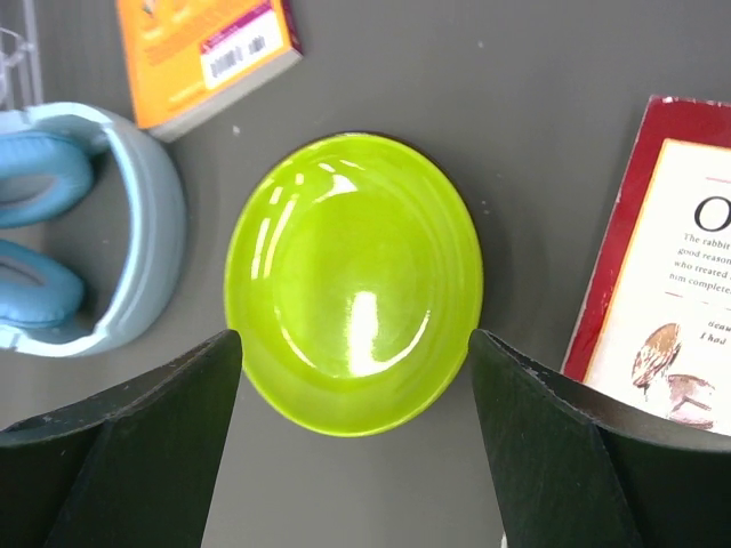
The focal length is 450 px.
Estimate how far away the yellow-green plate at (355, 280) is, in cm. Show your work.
Physical size ≈ 14.9 cm
Edges: (354, 134), (354, 436)
Apparent size = 436 - 134 = 302 px
Distance = focal length × physical size / apparent size = 450 × 14.9 / 302 = 22.2 cm
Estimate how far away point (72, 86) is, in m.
0.400
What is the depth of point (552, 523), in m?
0.085
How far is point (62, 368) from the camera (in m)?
0.381
